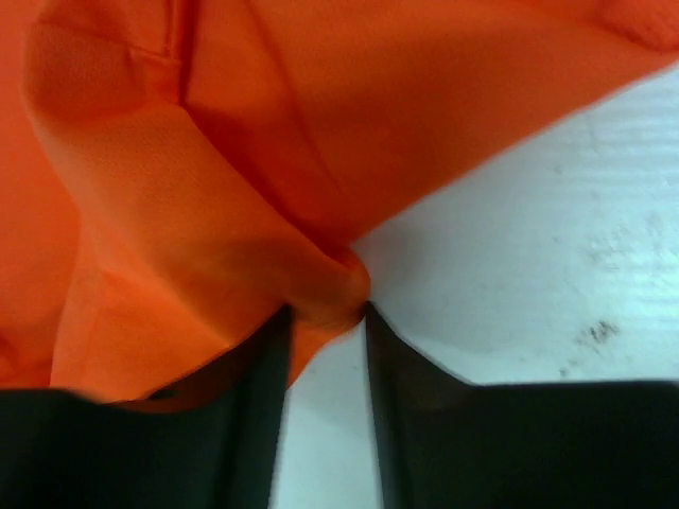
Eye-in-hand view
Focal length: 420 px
**Question:** Find the depth of the point at x=150, y=258. Use a full sentence.
**Answer:** The range from the camera to the point at x=150, y=258 is 12.8 cm.

**Question:** Between the point at x=10, y=125 and the point at x=191, y=283, what's closest to the camera? Use a full sentence.
**Answer:** Weighing the point at x=10, y=125 against the point at x=191, y=283 for camera distance, the nearer is the point at x=191, y=283.

**Question:** Work out how far the point at x=149, y=161 is from the camera's viewpoint. Use a full sentence.
**Answer:** From where the picture was taken, the point at x=149, y=161 is about 11.9 cm away.

**Question:** Tell me the distance from the viewpoint to the point at x=634, y=332. Tell me briefly.
**Answer:** The camera depth at the point at x=634, y=332 is 12.1 cm.

**Question:** From this vantage point, how far off is the point at x=507, y=203? Use a full sentence.
**Answer:** The camera sees the point at x=507, y=203 at a depth of 11.8 cm.

